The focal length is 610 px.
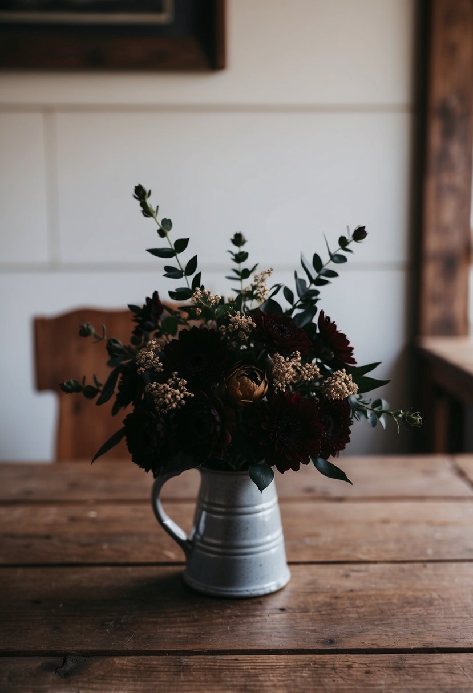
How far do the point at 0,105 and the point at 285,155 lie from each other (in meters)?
0.94

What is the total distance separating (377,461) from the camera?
1.28m

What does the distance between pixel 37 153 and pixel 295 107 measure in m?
0.86

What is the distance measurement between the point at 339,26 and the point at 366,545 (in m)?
1.75

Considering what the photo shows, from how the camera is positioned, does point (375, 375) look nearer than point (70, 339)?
No

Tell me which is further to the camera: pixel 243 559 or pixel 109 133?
pixel 109 133

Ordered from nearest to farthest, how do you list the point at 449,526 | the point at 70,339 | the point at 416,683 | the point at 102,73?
the point at 416,683, the point at 449,526, the point at 70,339, the point at 102,73

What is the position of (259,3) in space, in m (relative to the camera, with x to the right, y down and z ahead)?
(0.08, -1.11, 1.98)

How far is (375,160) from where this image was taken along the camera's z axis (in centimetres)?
207

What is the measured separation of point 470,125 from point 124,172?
3.81 feet

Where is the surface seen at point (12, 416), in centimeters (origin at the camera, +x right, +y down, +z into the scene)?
(-77, 24, 212)

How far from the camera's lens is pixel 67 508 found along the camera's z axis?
105cm

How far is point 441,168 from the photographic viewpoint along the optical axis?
80.6 inches

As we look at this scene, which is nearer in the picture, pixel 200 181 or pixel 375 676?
pixel 375 676

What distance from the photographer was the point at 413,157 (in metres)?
2.09

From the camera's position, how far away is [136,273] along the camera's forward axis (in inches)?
81.4

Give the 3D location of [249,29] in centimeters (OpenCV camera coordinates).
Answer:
(4, -103, 199)

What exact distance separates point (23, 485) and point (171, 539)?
386 millimetres

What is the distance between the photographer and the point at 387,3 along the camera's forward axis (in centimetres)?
201

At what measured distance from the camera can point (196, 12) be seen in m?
1.94

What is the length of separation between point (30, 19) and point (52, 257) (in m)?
0.74

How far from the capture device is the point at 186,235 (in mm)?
2080

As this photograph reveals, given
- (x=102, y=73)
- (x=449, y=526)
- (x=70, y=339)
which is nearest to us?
(x=449, y=526)
